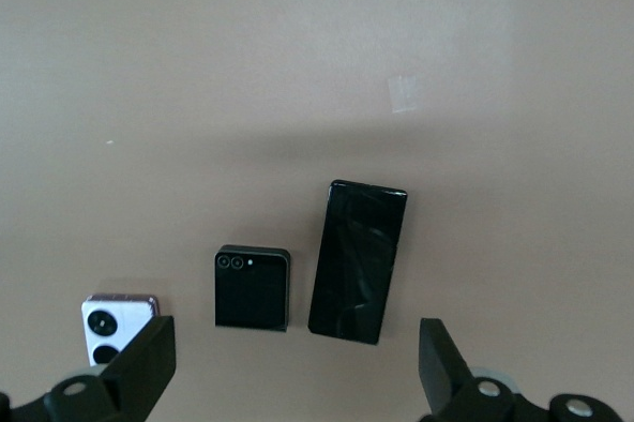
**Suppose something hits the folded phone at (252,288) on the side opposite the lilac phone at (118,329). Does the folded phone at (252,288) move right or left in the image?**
Left

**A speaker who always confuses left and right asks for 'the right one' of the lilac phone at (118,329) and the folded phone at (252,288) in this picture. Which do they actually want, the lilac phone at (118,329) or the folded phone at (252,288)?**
The lilac phone

